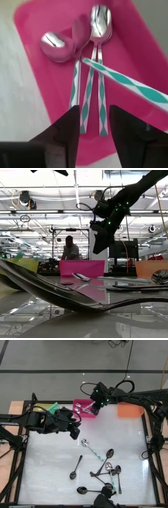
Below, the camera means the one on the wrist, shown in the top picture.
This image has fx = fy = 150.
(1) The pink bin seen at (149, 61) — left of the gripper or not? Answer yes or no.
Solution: No.
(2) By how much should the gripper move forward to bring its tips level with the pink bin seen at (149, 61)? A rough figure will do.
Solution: Approx. 3 in.
